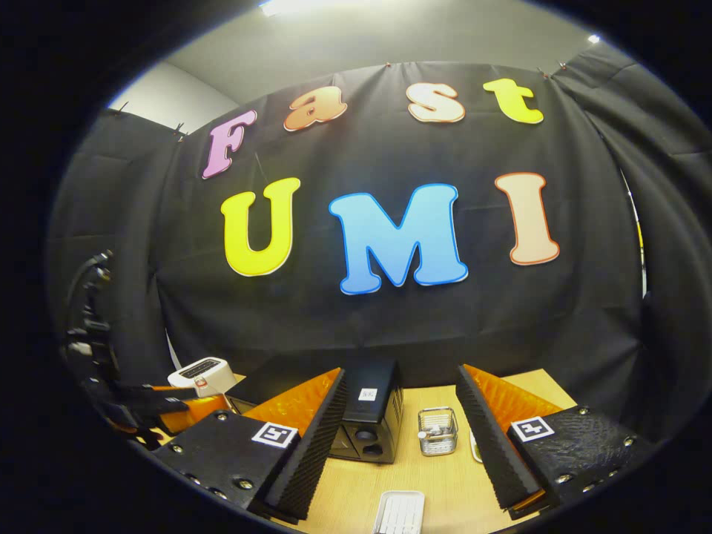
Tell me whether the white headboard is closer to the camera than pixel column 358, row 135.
I can't see the white headboard here.
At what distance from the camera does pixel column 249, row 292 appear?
69.1 cm.
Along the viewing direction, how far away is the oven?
The camera is 29.7 cm from the oven.
